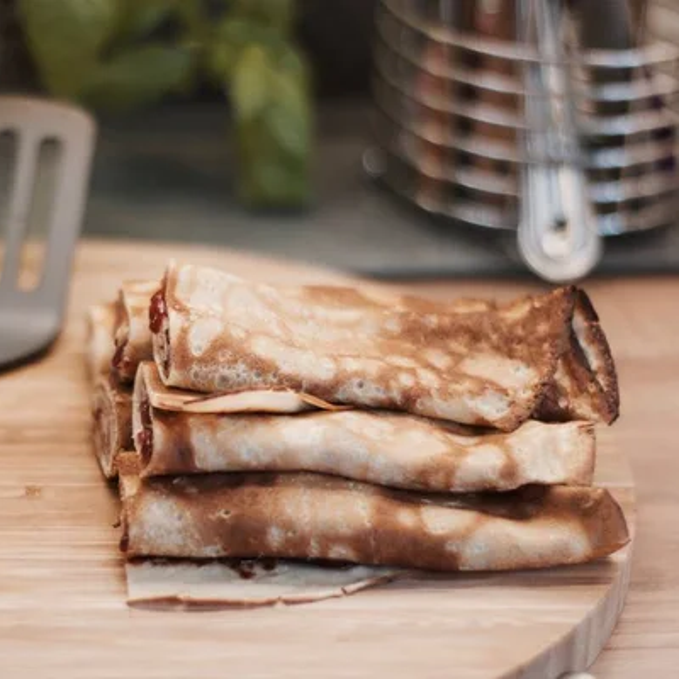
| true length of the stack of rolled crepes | 6 inches |
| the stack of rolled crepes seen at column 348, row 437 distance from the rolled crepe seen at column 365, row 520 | 1 inch |
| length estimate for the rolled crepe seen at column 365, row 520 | 6 inches |
